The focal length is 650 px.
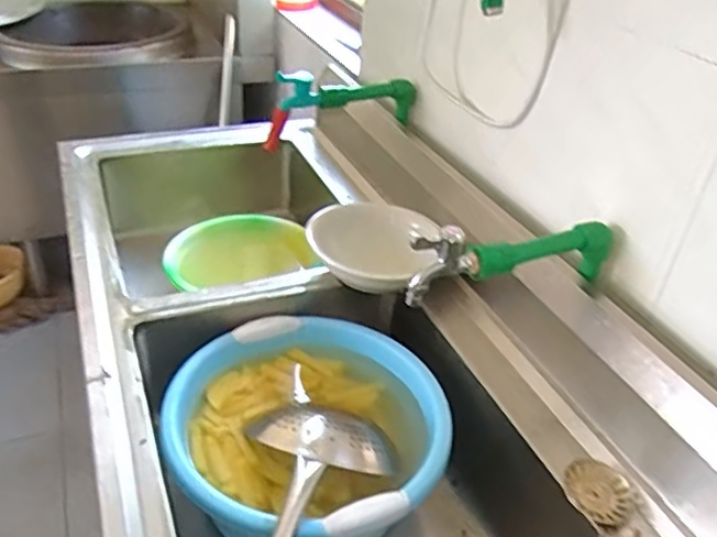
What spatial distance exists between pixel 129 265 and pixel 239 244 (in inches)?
8.96

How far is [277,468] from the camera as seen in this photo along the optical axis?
2.571ft

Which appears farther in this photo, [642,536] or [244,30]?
[244,30]

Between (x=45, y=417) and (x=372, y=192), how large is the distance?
101.9cm

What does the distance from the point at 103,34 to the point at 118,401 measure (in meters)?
1.606

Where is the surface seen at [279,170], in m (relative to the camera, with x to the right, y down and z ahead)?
(-0.167, -0.209, 1.387)

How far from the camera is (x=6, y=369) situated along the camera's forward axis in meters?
1.744

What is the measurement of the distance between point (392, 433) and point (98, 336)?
1.337 ft

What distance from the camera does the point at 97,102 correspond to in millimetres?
1720

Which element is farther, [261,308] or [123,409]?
[261,308]

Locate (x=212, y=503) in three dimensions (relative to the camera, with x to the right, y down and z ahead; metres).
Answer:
(-0.153, 0.247, 0.690)

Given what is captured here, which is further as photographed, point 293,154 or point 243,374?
point 293,154

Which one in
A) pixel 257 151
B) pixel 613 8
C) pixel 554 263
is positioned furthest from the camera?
pixel 257 151

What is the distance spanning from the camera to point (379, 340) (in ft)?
3.056

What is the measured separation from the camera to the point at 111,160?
4.182 ft

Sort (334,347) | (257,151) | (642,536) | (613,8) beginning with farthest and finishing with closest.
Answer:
(257,151)
(334,347)
(613,8)
(642,536)

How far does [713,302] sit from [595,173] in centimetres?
20.8

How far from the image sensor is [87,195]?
1.109 metres

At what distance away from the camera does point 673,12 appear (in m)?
0.658

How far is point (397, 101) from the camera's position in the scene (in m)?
1.148

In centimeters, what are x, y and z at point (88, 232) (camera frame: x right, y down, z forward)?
(-42.5, -5.6, 103.1)

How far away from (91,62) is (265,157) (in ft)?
2.244

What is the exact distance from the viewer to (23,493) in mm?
1601
